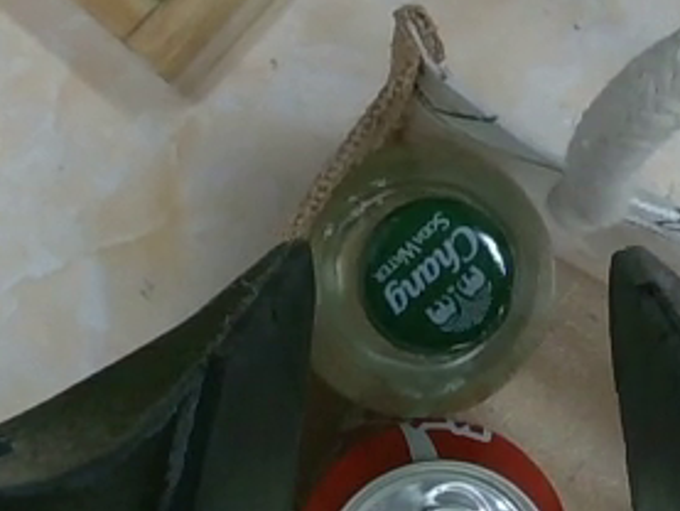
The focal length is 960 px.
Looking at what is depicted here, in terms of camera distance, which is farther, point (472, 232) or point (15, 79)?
point (15, 79)

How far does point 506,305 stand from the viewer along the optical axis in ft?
0.53

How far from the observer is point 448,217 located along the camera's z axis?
16.0 cm

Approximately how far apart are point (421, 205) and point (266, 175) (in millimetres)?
176

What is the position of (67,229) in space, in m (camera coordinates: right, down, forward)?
(-0.090, -0.009, 0.334)

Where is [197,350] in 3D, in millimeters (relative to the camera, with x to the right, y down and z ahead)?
(-15, 10, 106)

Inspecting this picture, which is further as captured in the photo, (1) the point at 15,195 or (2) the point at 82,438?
(1) the point at 15,195

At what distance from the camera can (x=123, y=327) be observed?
1.091ft

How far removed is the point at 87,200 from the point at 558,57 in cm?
16.9

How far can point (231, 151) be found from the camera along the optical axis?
332 millimetres

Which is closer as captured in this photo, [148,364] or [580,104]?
[148,364]

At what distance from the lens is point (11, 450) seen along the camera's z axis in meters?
0.08

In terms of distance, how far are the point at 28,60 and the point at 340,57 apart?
10.6 cm

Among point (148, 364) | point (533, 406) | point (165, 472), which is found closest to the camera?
point (165, 472)

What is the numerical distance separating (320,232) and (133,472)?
9.7 cm

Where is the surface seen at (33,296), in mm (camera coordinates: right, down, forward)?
(-100, 12, 334)

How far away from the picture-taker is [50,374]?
1.093 ft

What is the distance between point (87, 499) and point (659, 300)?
75 millimetres

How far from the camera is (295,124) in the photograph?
0.33 metres

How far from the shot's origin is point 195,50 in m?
0.28

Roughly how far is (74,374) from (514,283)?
20.8cm

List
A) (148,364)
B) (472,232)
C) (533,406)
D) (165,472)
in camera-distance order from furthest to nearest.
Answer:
(533,406) → (472,232) → (148,364) → (165,472)

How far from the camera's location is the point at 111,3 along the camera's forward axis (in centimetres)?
28.2
